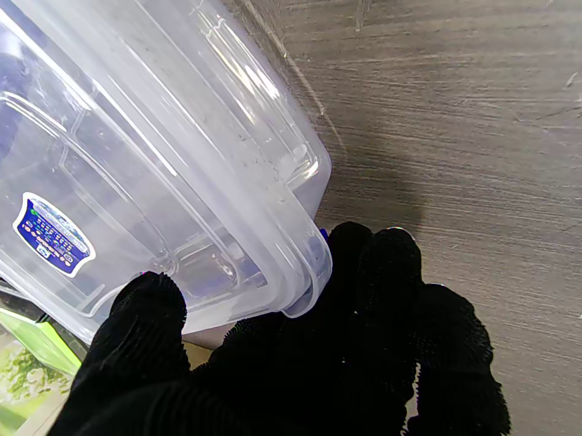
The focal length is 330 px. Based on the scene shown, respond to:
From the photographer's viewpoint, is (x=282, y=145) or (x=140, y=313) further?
(x=282, y=145)

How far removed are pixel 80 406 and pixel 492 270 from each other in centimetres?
16.4

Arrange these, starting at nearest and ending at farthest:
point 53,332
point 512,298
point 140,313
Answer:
point 140,313
point 512,298
point 53,332

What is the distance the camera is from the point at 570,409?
19.2 centimetres

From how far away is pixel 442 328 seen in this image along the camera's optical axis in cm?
10.0

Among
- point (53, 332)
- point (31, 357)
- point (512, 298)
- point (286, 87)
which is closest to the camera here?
point (286, 87)

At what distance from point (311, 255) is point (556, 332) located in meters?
0.135

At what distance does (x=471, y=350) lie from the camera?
0.095 meters

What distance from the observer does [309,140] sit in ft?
0.494

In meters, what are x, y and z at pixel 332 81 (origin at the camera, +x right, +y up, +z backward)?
(0.015, 0.052, -0.131)

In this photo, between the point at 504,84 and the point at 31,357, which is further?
the point at 31,357

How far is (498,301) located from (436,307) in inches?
3.30

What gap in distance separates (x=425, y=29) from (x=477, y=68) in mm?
21

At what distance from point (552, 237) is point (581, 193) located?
2.1 cm

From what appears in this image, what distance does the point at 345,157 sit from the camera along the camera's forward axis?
14.8cm

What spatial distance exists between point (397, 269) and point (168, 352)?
7.4 centimetres

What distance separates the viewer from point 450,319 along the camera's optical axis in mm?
101

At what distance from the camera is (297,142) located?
15.1cm

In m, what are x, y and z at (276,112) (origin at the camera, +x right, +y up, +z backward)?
(-0.007, 0.046, -0.146)

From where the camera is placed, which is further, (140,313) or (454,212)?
(454,212)

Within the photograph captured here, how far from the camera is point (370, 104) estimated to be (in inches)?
5.18

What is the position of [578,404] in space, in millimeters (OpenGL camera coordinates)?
(154, -100, -188)

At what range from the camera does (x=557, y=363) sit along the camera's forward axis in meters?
0.176
